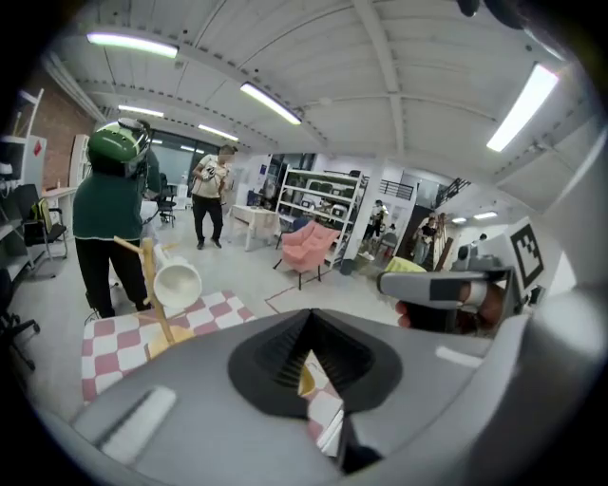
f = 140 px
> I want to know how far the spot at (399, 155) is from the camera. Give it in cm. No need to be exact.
Maybe 243 cm.
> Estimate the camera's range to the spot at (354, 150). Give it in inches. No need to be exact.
116 in, roughly.
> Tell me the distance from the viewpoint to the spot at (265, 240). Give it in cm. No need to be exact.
Its depth is about 342 cm.
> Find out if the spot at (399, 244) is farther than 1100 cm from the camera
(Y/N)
N
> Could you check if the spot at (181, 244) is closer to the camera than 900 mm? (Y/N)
N
